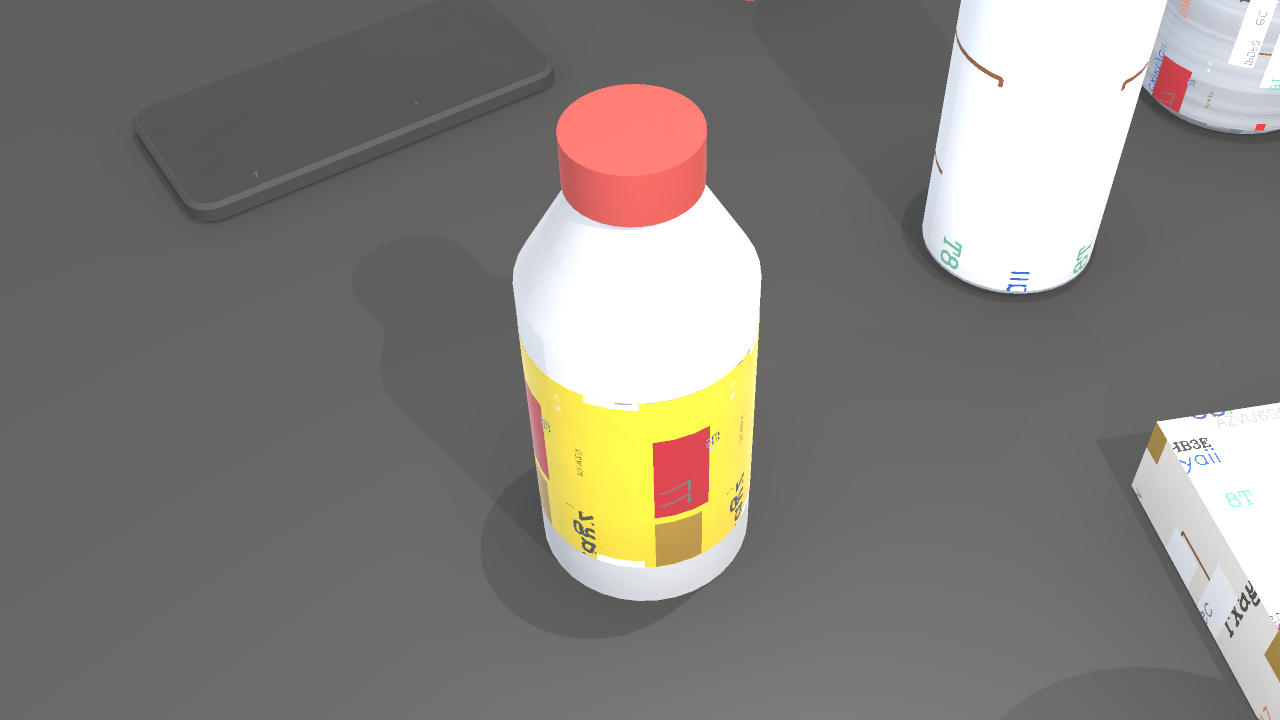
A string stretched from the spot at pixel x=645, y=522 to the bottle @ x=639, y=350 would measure 58 millimeters.
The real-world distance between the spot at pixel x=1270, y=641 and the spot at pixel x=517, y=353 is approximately 216 millimeters.
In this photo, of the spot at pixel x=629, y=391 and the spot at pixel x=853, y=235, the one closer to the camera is the spot at pixel x=629, y=391.
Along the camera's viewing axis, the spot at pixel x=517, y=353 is 400 millimeters out.
